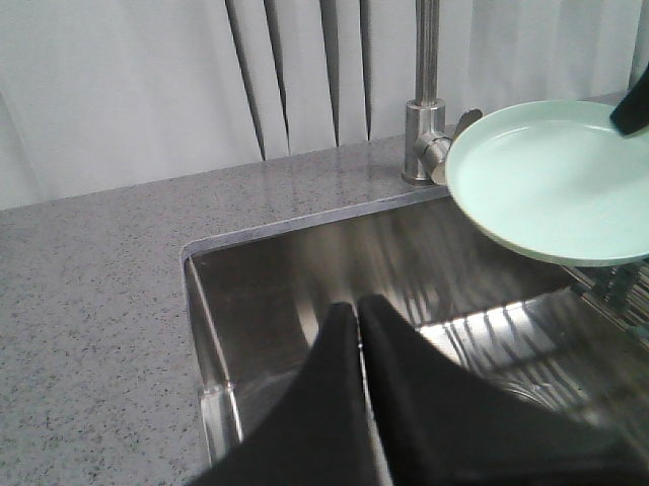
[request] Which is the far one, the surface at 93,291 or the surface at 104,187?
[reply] the surface at 104,187
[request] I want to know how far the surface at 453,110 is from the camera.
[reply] about 72.5 centimetres
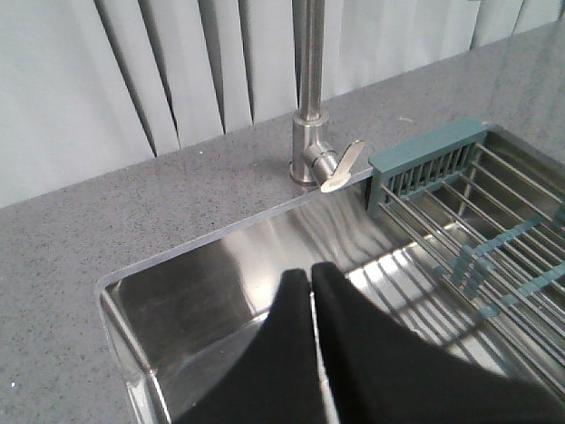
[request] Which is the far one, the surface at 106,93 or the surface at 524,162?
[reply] the surface at 524,162
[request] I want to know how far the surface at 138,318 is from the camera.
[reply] about 53.2 centimetres
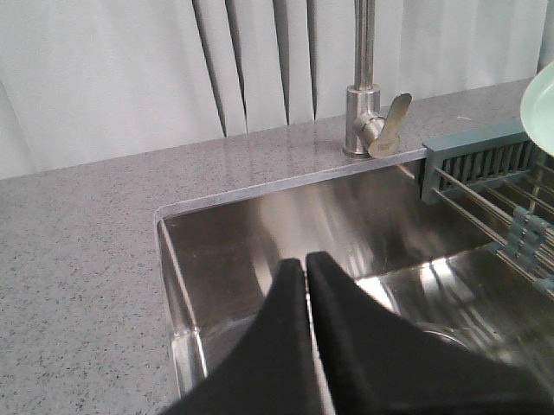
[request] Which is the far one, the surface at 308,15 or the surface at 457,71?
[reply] the surface at 457,71
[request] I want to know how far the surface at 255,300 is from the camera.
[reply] about 60.0 centimetres
